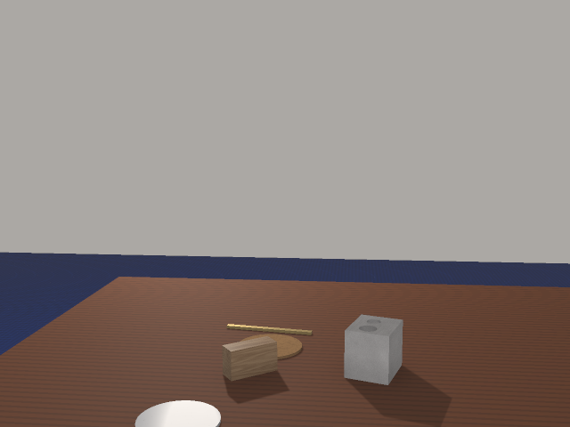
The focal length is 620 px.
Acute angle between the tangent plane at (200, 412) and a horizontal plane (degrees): 0
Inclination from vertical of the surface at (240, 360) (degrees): 0
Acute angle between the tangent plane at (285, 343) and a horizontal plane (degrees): 0
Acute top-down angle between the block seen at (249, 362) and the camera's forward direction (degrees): 59
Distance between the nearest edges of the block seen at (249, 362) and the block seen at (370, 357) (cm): 9.6
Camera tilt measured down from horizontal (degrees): 9
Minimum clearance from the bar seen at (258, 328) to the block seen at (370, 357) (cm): 12.4
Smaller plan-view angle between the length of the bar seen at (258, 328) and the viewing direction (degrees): 76
